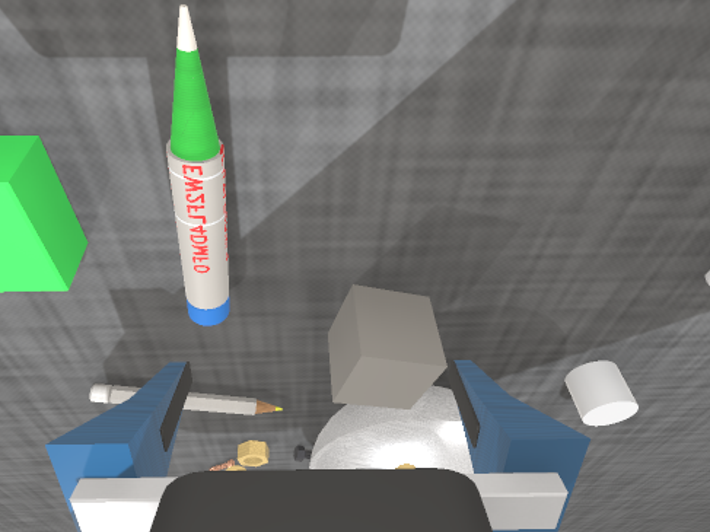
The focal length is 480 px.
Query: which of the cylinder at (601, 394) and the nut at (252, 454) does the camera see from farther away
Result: Of the two, the cylinder at (601, 394) and the nut at (252, 454), the farther is the nut.
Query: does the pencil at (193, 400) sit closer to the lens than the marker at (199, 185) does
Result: No.
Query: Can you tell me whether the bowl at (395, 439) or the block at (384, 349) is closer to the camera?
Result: The bowl at (395, 439) and the block at (384, 349) differ in depth, and the closer of them is the block.
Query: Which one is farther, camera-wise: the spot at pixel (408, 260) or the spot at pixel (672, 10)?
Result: Seen from the camera, of the spot at pixel (408, 260) and the spot at pixel (672, 10) the further one is the spot at pixel (408, 260).
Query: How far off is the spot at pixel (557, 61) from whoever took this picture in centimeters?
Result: The spot at pixel (557, 61) appears at a camera distance of 12.6 centimetres.
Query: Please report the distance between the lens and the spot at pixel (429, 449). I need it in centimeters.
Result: Looking through the camera, the spot at pixel (429, 449) is about 26.9 centimetres away.
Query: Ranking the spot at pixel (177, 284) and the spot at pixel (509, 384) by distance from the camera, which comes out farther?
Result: Comparing the spot at pixel (509, 384) and the spot at pixel (177, 284), the more distant object is the spot at pixel (509, 384).
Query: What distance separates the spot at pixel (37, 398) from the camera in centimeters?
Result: The distance between the lens and the spot at pixel (37, 398) is 21.6 centimetres.
